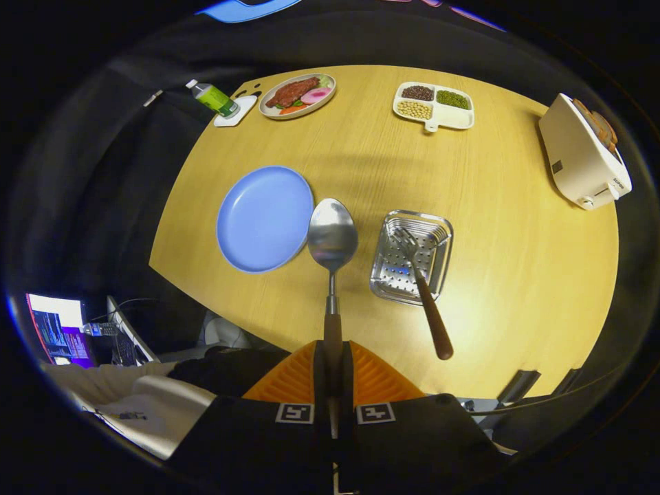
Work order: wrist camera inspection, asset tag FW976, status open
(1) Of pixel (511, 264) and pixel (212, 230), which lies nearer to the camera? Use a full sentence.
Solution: Of pixel (511, 264) and pixel (212, 230), the one in front from the camera's view is pixel (511, 264).
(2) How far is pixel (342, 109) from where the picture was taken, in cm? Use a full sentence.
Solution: From the viewpoint of this photo, pixel (342, 109) is 39.5 cm away.
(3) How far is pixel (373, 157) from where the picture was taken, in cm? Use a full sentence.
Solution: Seen from the camera, pixel (373, 157) lies at a depth of 35.0 cm.
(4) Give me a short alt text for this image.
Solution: Gripper holding a spoon over a table
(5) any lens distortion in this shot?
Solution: Yes, strong fisheye distortion with dark edges
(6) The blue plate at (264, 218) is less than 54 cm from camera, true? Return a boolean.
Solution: true
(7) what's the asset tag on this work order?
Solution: FW976
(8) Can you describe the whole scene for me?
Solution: A gripper with orange fingers holds a metal spoon with a dark handle above a light wooden table. On the table are a blue plate, a perforated metal tray with a utensil in it, a dish of food, a green-labelled bottle, a divided white dish and a toaster with bread. The surroundings are mostly dark, with a lit screen at the lower left.
